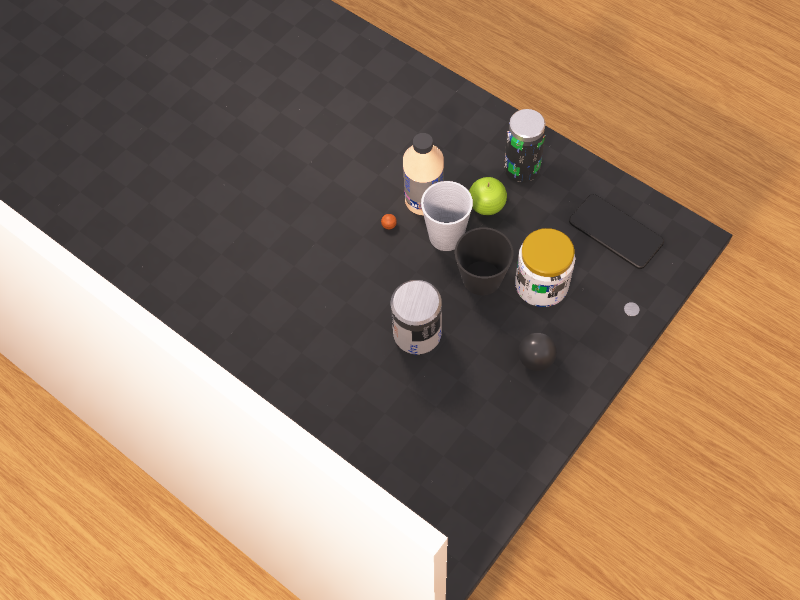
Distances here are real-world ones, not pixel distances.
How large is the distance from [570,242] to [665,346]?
0.938m

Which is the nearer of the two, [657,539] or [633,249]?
[633,249]

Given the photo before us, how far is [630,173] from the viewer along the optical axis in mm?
2603

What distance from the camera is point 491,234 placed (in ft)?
5.229

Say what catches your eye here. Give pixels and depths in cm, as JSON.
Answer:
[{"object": "jar", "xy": [524, 145], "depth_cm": 162.1}, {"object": "cup", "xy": [446, 209], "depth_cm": 165.8}]

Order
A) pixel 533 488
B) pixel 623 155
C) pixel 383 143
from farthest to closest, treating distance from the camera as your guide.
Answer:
pixel 623 155 → pixel 383 143 → pixel 533 488

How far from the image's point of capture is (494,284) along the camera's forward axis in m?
1.587

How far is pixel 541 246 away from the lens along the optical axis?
5.043ft

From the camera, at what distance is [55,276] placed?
3.581ft

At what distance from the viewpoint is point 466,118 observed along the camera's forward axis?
5.849 ft

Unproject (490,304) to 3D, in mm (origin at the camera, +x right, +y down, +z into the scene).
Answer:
(141, 7, 1619)

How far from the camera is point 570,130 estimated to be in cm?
266.9

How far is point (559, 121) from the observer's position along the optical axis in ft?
8.801

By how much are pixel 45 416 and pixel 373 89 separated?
44.23 inches

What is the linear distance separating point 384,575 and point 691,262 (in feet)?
2.521

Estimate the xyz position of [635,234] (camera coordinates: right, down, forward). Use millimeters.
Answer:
(376, -104, 1658)

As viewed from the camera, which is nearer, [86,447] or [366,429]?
[366,429]

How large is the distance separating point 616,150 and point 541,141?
1.068m
